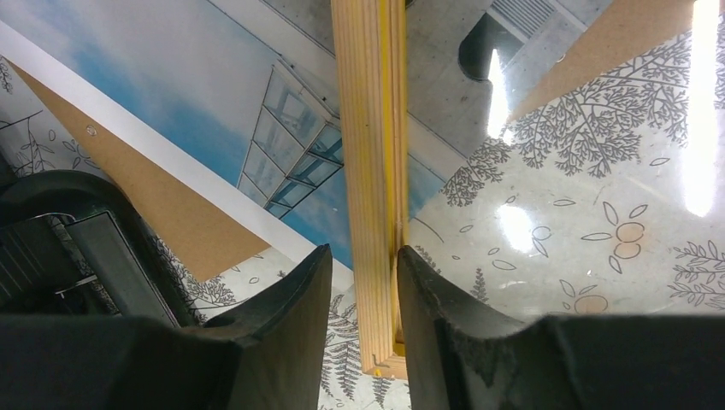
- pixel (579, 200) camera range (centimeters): 13.9
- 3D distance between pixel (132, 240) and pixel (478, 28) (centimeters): 17.8
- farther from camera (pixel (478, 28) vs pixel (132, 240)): pixel (132, 240)
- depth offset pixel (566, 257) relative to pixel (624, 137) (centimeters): 2.3
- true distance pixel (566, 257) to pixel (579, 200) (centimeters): 2.5
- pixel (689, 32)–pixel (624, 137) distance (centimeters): 3.4
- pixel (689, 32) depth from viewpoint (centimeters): 11.1
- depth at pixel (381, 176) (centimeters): 13.0
